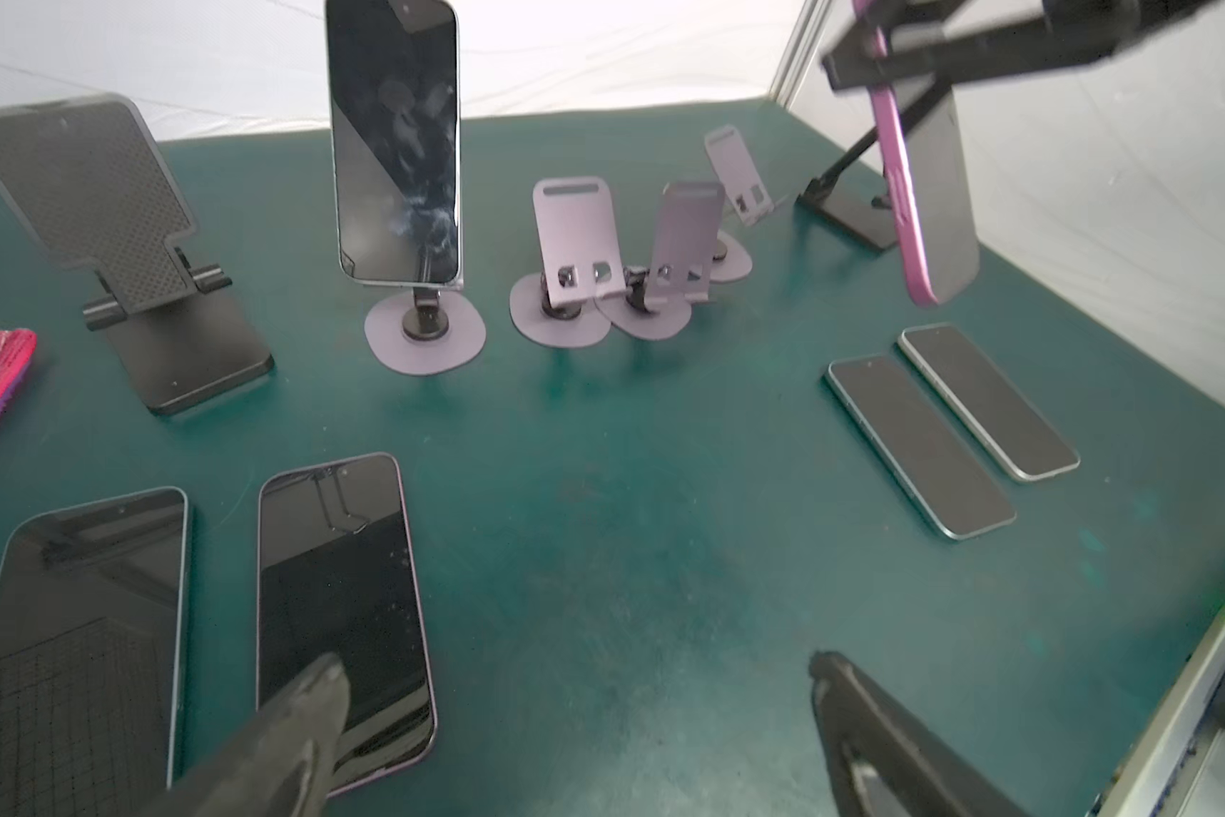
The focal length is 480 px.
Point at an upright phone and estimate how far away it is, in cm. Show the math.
Pixel: (394, 140)
Opposite edges: (332, 145), (459, 142)
Size in the image = sqrt((459 - 332)^2 + (145 - 142)^2) = 127 px
Real size ≈ 7.1 cm
Depth = focal length * real size / size in the image = 480 * 7.1 / 127 = 26.8 cm
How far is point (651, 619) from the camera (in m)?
0.26
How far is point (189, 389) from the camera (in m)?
0.29
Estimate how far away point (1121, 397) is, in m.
0.45
